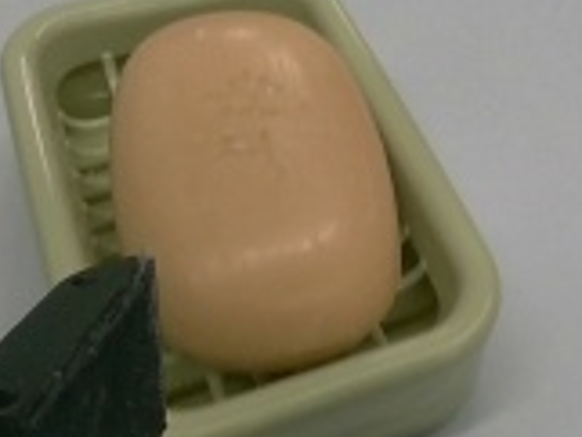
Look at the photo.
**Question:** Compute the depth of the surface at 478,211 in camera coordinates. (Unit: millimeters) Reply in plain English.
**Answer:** From the lens, the surface at 478,211 is about 204 millimeters away.

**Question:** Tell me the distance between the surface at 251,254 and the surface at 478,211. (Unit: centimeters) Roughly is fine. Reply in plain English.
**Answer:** distance from the surface at 251,254 to the surface at 478,211 is roughly 8 centimeters

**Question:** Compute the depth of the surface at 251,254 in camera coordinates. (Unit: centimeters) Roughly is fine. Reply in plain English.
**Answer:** The z-distance from the camera to the surface at 251,254 is 15 centimeters.

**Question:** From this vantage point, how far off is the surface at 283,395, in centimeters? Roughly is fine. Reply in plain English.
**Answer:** Seen from the camera, the surface at 283,395 lies at a depth of 14 centimeters.

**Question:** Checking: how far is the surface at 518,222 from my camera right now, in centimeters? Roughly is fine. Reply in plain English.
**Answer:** The surface at 518,222 lies at roughly 20 centimeters from the camera.

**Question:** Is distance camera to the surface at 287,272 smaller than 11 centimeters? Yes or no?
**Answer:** No

